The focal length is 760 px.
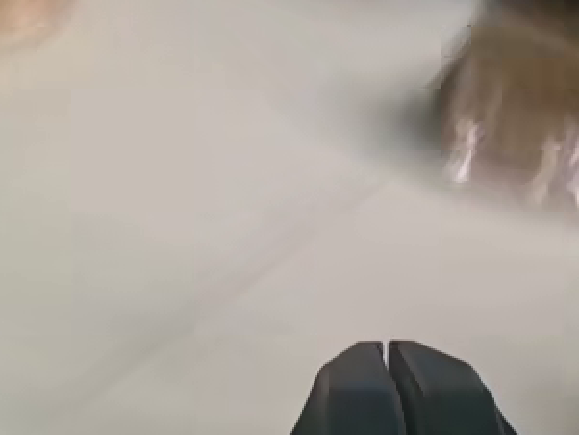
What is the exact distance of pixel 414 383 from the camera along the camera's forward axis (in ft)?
0.25

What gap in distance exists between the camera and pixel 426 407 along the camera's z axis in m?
0.07

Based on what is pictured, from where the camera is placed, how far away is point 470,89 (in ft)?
1.34

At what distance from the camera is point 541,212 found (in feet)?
1.26

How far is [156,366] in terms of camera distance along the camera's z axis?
0.26m

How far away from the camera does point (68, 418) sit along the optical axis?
0.770 feet

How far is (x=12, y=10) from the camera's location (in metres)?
0.46

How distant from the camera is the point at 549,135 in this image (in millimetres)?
412
